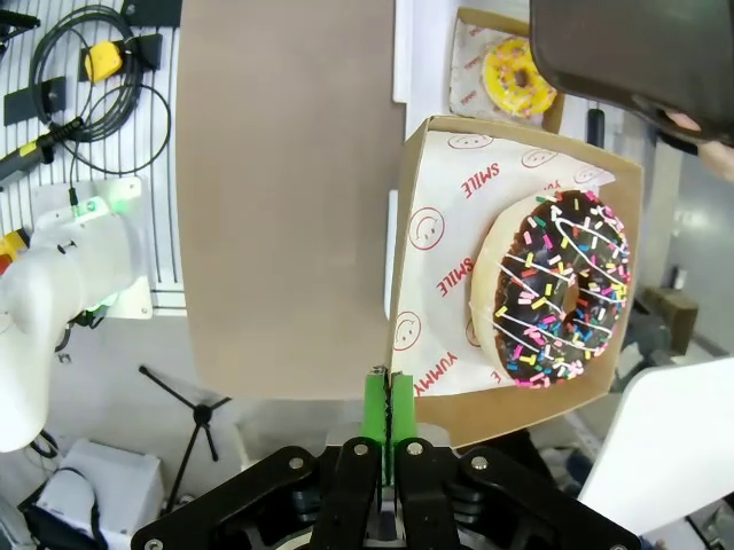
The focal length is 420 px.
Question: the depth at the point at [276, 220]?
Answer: about 482 mm

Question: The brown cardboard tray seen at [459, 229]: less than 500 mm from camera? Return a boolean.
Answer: true

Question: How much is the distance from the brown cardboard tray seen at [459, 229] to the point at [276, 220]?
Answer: about 335 mm

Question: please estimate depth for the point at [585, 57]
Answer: about 229 mm

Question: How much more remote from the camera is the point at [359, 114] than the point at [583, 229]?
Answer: about 283 mm

